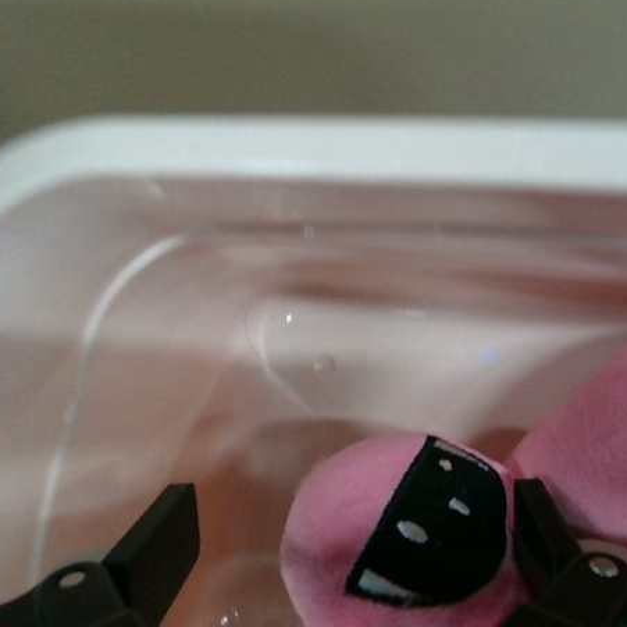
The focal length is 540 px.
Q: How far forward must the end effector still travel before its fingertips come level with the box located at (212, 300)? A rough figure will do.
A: 48 mm
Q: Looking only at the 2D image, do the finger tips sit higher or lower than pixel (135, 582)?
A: higher
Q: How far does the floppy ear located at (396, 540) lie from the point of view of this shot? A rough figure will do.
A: 141 mm
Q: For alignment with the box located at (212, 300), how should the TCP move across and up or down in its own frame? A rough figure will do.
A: 58 mm left and 53 mm up
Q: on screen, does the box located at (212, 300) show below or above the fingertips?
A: above
